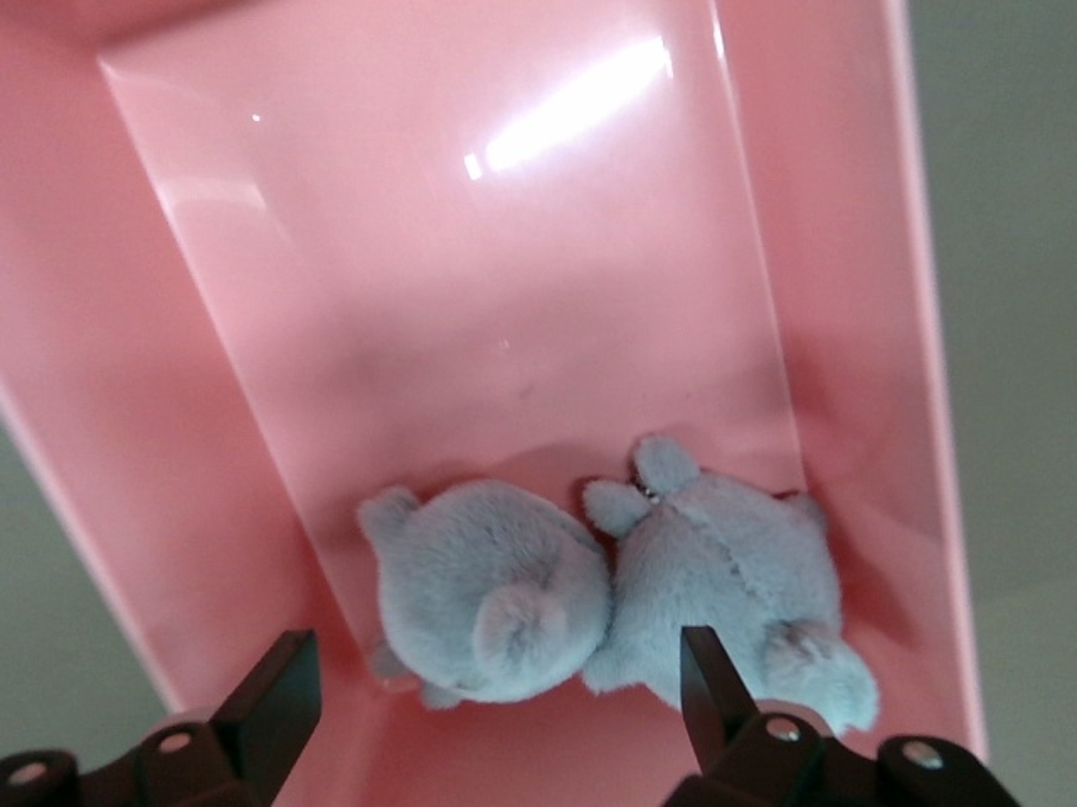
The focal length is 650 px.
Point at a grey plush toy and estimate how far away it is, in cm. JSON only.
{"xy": [492, 575], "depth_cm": 23.0}
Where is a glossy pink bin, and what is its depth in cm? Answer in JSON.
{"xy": [334, 251], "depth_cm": 25.4}
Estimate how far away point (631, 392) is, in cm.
27.1
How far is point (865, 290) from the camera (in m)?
0.19
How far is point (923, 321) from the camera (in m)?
0.17
